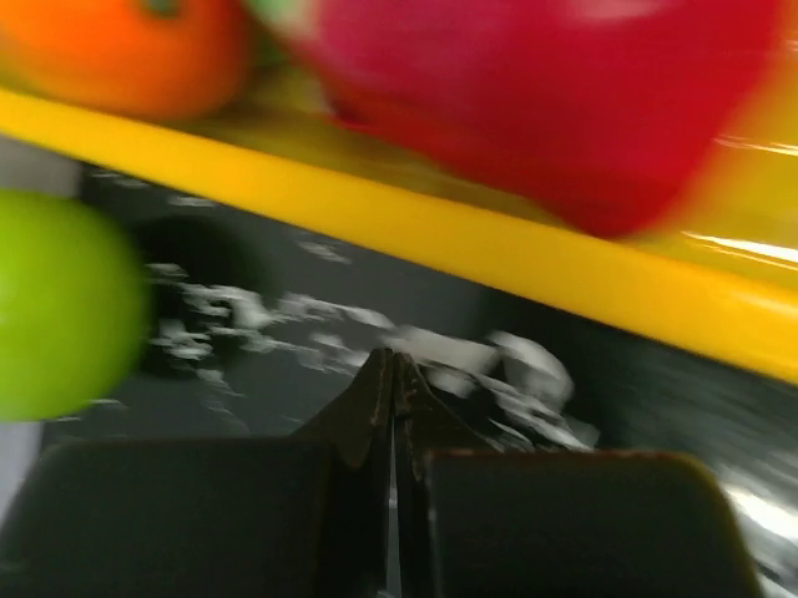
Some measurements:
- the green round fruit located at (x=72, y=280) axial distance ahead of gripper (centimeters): 2.0
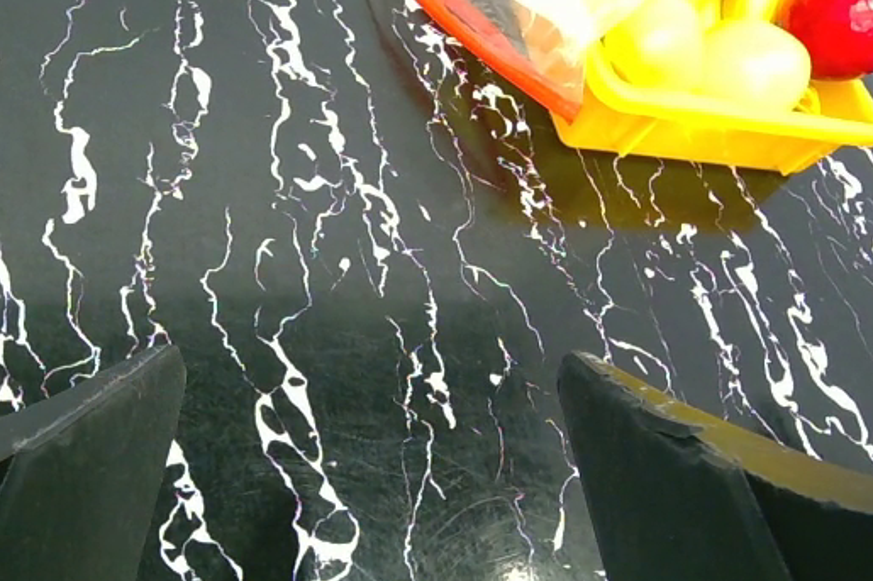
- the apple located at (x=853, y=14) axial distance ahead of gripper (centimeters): 31.7
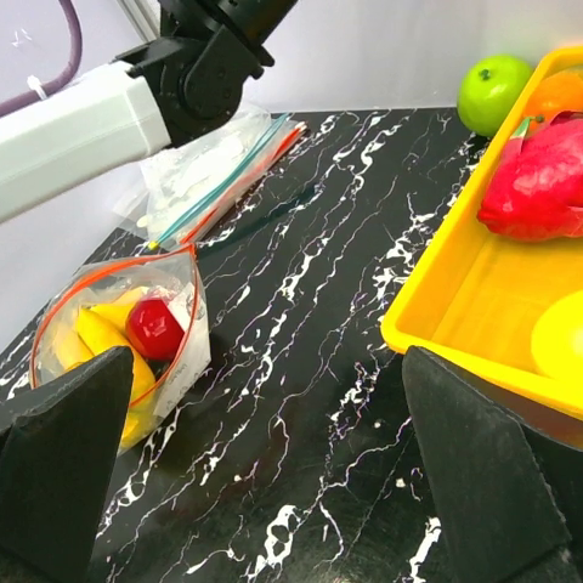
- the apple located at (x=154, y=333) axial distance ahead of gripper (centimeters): 20.1
